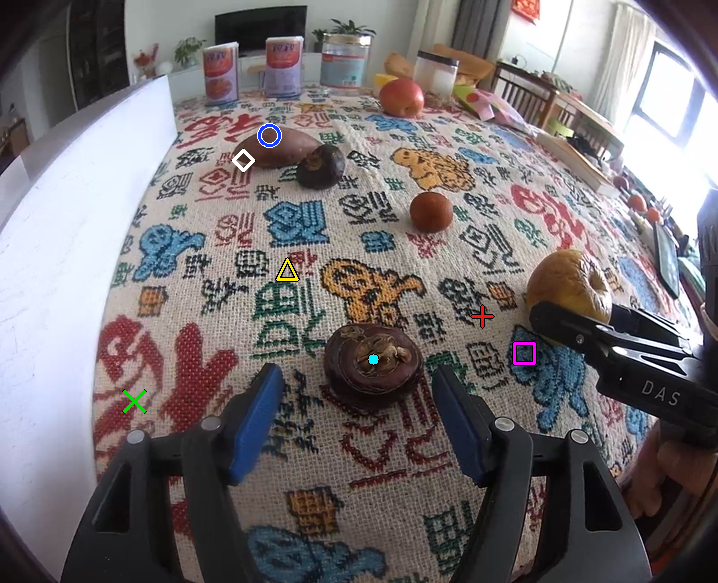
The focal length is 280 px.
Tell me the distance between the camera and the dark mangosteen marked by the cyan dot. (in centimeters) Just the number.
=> 11.3
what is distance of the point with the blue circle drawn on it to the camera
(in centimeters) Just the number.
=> 20.6
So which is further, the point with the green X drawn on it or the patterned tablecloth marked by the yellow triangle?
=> patterned tablecloth marked by the yellow triangle
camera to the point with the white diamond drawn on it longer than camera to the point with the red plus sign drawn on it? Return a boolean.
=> True
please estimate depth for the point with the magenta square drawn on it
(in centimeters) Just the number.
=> 14.7
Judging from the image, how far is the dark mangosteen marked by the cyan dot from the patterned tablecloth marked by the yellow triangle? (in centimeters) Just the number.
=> 8.2
